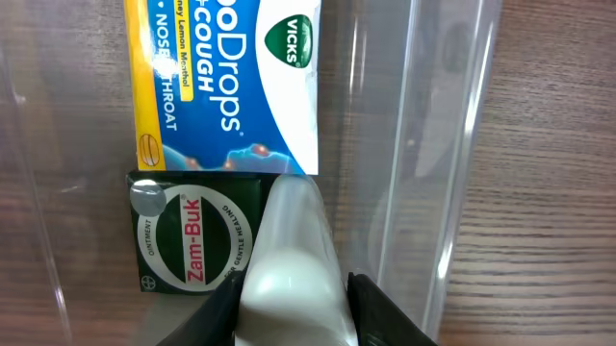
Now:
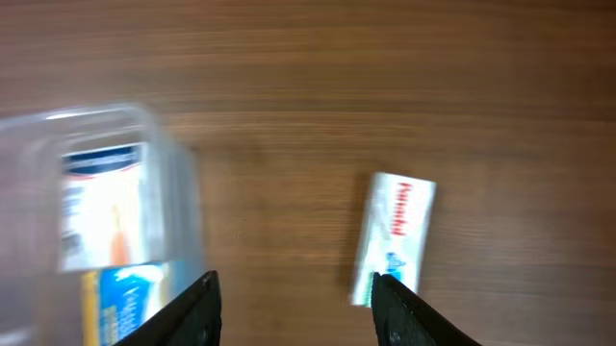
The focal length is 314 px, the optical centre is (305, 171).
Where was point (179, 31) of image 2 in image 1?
out of view
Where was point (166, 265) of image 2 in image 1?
out of view
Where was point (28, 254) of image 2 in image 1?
out of view
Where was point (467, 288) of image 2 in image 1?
out of view
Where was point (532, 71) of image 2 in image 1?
out of view
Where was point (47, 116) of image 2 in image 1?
out of view
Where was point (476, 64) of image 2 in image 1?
out of view
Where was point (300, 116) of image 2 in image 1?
out of view
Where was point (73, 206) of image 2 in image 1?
out of view
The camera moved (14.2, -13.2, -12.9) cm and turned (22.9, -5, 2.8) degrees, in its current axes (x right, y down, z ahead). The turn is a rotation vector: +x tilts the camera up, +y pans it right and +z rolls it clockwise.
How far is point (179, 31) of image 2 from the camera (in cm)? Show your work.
Same point in image 1: out of view, so can't triangulate
Depth by eye ~ 34.1 cm
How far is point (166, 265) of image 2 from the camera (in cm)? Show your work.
Same point in image 1: out of view, so can't triangulate
Depth by eye ~ 28.1 cm
